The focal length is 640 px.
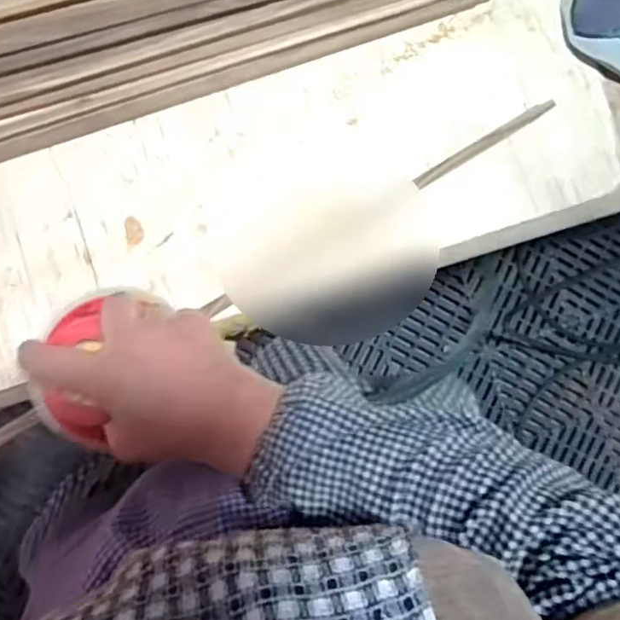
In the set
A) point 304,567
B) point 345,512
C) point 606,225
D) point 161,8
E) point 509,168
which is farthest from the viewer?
point 606,225

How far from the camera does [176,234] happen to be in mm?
496

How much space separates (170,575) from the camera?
0.256 m

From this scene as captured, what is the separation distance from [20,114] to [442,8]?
0.341 m

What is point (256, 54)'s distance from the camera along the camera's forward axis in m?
0.485

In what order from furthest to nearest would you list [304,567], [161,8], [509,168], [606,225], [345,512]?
[606,225] → [509,168] → [161,8] → [345,512] → [304,567]

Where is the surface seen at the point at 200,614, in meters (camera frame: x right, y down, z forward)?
(-0.037, 0.104, 0.236)

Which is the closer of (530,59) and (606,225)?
(530,59)

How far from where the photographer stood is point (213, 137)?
0.492 meters

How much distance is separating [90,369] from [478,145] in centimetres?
34.4

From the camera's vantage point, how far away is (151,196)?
490mm

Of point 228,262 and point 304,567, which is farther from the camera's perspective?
point 228,262

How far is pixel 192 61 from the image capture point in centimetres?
47.8

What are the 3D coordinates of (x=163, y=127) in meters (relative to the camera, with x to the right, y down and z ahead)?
(-0.113, -0.143, 0.489)

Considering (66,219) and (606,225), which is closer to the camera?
(66,219)

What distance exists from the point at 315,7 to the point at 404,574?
41.0 cm

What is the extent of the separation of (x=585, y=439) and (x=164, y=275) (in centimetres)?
106.4

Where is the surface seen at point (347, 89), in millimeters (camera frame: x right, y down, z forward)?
(31, -180, 506)

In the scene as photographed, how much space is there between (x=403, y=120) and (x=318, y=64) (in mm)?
83

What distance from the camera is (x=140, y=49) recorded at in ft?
1.537

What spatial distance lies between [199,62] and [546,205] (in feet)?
0.994

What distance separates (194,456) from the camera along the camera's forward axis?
363 mm

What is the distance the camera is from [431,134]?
20.18 inches
